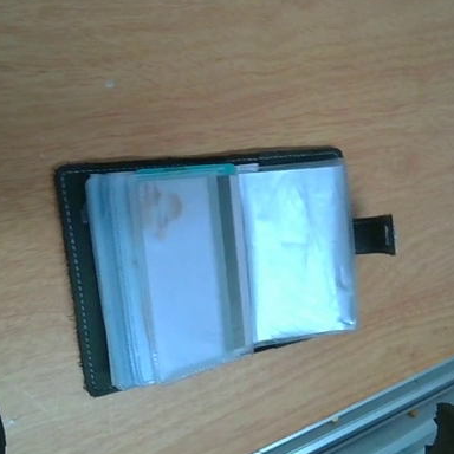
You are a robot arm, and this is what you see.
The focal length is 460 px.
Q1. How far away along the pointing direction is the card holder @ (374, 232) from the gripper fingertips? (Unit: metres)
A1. 0.165 m

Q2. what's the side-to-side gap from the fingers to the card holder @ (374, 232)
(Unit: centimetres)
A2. right by 8.5 cm

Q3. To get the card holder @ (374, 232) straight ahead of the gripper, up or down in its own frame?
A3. down

